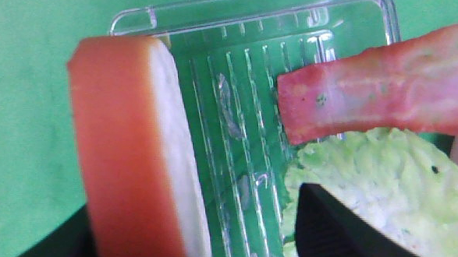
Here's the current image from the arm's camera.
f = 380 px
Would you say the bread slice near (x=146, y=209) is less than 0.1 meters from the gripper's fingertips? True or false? true
